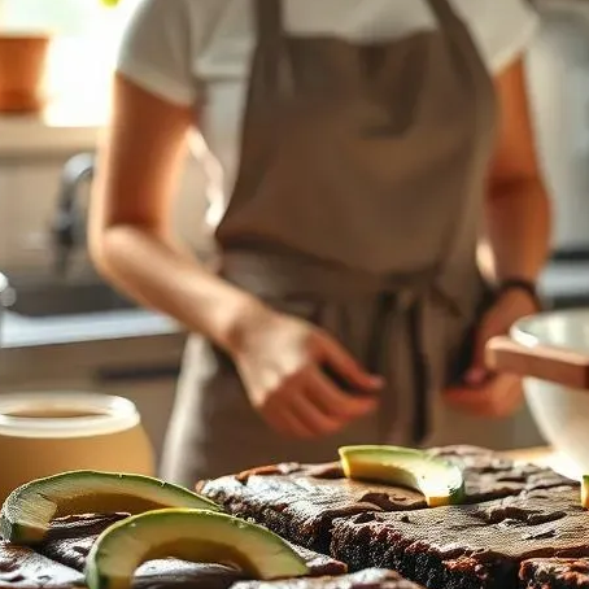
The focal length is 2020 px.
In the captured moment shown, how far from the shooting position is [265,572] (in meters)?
0.93

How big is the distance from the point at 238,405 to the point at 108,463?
588 mm

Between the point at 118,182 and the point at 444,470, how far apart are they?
806mm

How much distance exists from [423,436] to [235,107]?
0.35m

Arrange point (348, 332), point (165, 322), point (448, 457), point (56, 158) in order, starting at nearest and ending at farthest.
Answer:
point (448, 457)
point (348, 332)
point (165, 322)
point (56, 158)

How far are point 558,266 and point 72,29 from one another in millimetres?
849

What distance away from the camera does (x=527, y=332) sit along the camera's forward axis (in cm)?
140

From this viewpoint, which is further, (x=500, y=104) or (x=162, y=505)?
(x=500, y=104)

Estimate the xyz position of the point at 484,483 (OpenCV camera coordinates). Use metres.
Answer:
(0.11, 0.10, 1.12)

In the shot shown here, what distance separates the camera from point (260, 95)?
184 cm

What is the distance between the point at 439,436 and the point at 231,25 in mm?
475

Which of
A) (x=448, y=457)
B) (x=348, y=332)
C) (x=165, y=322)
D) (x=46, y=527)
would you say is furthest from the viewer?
(x=165, y=322)

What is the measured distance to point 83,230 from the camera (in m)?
2.88

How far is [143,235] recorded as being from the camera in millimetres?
1848

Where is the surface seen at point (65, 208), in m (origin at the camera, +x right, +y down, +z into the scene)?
(-0.31, -0.12, 2.80)

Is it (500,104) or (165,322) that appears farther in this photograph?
(165,322)

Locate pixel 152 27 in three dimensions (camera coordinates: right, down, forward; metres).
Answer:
(-0.13, -0.24, 1.85)

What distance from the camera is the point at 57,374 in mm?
2432

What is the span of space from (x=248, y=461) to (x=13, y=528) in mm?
857

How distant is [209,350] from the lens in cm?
186

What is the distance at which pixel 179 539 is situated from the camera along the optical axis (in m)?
0.93

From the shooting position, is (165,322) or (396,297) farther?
(165,322)

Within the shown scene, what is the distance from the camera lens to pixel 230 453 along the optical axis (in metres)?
1.84
